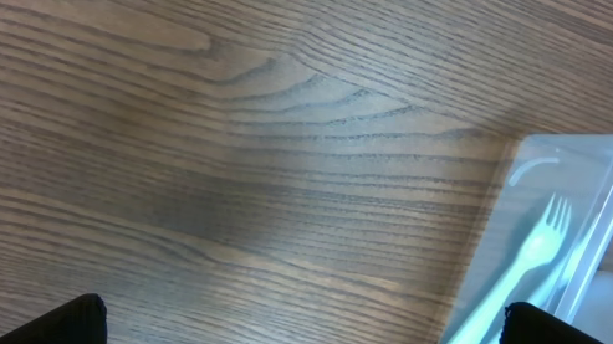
front-most of point [41, 334], point [530, 11]	Point [41, 334].
spatial distance point [557, 162] to point [331, 322]	19.6 centimetres.
point [331, 322] z distance from camera	28.1 centimetres.
